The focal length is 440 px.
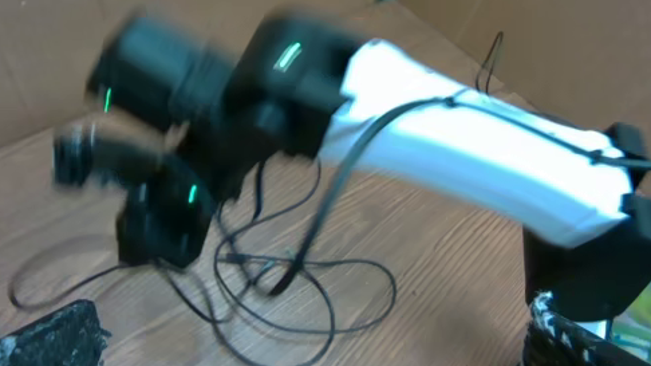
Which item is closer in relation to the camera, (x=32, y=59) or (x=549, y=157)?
(x=549, y=157)

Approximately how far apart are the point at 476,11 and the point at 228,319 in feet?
2.819

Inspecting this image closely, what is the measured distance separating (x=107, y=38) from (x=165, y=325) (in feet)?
1.456

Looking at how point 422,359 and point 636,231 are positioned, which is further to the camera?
point 422,359

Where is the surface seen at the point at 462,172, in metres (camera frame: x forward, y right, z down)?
(0.267, 0.084, -0.007)

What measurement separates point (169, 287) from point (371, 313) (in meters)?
0.291

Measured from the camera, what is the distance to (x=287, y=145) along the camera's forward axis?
26.1 centimetres

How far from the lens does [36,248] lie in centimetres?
59.4

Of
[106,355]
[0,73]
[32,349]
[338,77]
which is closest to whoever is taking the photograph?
[32,349]

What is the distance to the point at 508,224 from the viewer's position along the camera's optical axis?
793mm

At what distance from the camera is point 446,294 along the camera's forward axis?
0.688 metres

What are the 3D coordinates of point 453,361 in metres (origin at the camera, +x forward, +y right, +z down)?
(0.629, 0.183, 0.255)

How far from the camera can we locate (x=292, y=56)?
23.8 centimetres

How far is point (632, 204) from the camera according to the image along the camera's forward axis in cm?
26.0

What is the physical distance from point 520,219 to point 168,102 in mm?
239

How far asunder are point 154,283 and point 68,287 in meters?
0.109

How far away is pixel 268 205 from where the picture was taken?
0.710m

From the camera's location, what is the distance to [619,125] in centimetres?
30.7

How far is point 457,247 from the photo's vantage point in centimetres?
74.1

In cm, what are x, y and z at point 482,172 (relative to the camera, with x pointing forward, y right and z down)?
(26.4, 9.5, -0.7)

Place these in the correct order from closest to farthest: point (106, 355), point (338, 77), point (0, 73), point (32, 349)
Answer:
1. point (32, 349)
2. point (338, 77)
3. point (106, 355)
4. point (0, 73)

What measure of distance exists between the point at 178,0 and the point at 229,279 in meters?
0.461

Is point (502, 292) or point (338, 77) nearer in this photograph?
point (338, 77)
